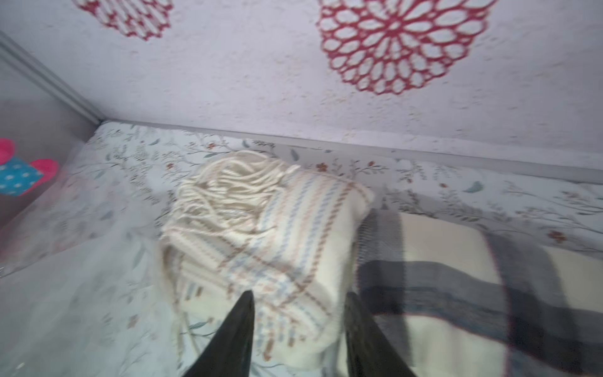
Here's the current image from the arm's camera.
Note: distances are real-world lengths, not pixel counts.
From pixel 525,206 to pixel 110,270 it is 25.5 in.
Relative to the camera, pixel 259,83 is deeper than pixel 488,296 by 6.7 in.
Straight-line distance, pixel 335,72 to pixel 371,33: 2.6 in.
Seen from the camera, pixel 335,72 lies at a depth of 12.2 in.
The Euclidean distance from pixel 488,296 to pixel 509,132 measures 9.2 in.
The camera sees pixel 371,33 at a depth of 10.2 in.
